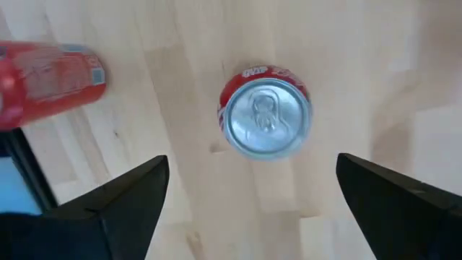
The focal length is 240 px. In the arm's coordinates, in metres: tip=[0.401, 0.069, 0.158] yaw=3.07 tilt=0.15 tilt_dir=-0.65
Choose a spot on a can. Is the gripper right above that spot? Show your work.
Can: pixel (265, 114)
Spot straight below the gripper: (255, 140)
Offset right in the image: about 0.006 m
Offset up in the image: about 0.017 m
Image right, in the arm's axes = (cos(yaw), sin(yaw)) = (cos(3.07), sin(3.07)) = (-0.997, 0.072)
Image up, in the arm's axes = (-sin(yaw), cos(yaw)) = (-0.072, -0.997)
Move = offset right * image right + offset up * image up = 0.006 * (-0.997, 0.072) + 0.017 * (-0.072, -0.997) = (-0.007, -0.017) m
New position = tip + move = (0.401, 0.069) + (-0.007, -0.017) = (0.394, 0.052) m
Length of the move = sqrt((-0.007)^2 + (-0.017)^2) = 0.018 m
Lined up (within 0.02 m)? 0.018 < 0.02, so yes
